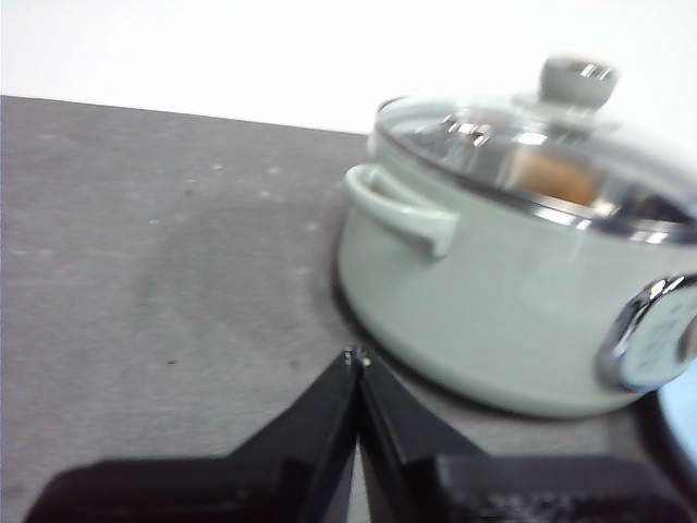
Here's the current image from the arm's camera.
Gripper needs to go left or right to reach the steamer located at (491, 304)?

The steamer located at (491, 304) is positioned to the gripper's right.

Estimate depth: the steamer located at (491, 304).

The camera sees the steamer located at (491, 304) at a depth of 10.2 in.

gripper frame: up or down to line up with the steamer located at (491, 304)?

In the gripper frame, pointing straight at the steamer located at (491, 304) requires the gripper to move down.

